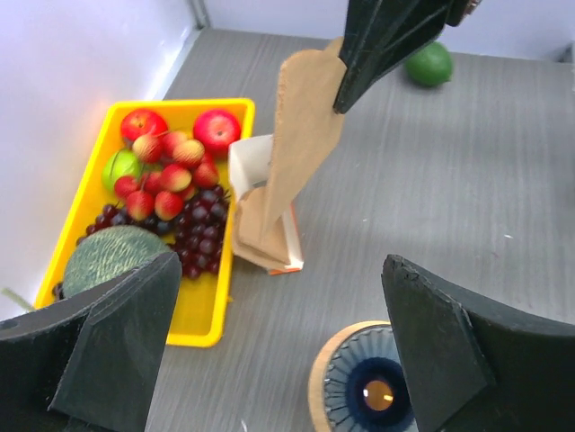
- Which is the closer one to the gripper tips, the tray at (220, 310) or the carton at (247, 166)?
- The closer one is the tray.
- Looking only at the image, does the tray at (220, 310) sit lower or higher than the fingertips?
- The tray at (220, 310) is lower in the image.
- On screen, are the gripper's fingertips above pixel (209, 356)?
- Yes.
